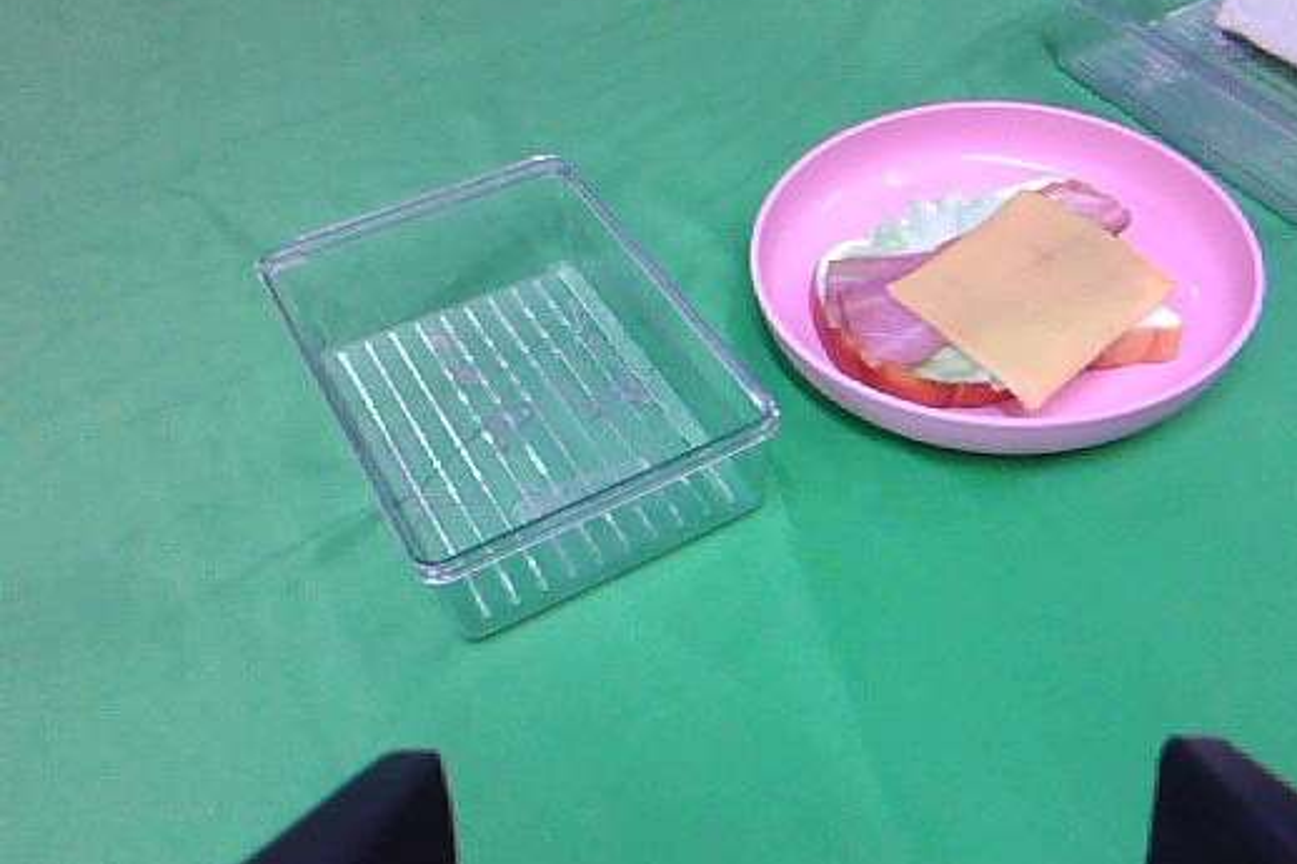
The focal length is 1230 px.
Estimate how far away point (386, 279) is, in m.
0.53
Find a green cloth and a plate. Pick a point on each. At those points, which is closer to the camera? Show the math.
Green cloth: at (804, 792), depth ≈ 39.2 cm
Plate: at (855, 184), depth ≈ 57.3 cm
Comparison: 39.2 < 57.3
Closer to the camera: green cloth
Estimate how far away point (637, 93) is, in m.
0.66
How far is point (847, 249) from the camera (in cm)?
53.0
